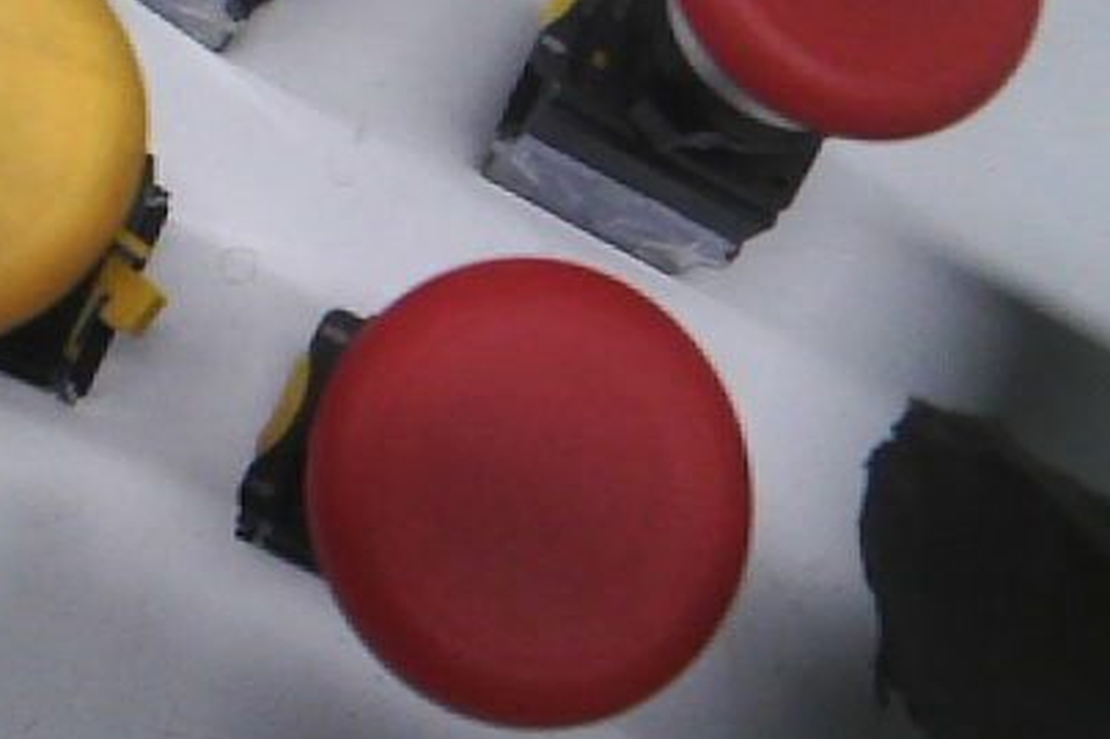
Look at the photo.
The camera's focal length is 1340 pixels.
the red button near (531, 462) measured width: 0.038 m.
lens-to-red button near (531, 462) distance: 0.112 m.
